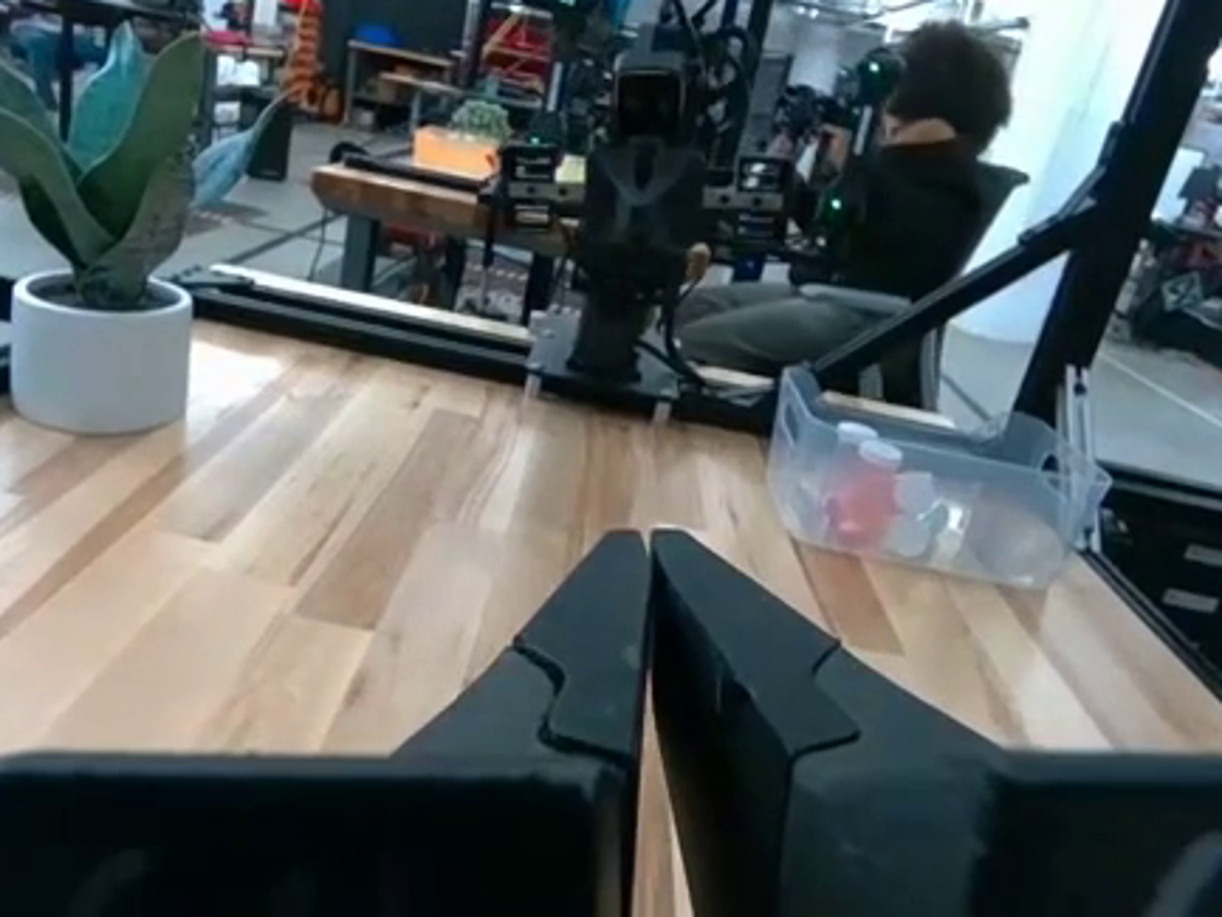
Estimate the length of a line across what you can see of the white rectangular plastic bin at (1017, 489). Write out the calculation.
Actual size: about 21.4 cm
Opposite edges: (772, 450), (1093, 517)
Size in the image = sqrt((1093 - 772)^2 + (517 - 450)^2) = 328 px
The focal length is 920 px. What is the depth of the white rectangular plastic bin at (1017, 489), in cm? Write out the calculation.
Distance = focal length * actual size / size in the image = 920 * 21.4 / 328 = 60.0 cm
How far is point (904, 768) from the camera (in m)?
0.056
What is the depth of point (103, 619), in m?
0.388
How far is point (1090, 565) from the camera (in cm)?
65.9
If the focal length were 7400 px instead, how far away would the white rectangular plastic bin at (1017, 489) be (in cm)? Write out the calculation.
Distance = focal length * actual size / size in the image = 7400 * 21.4 / 328 = 482.8 cm
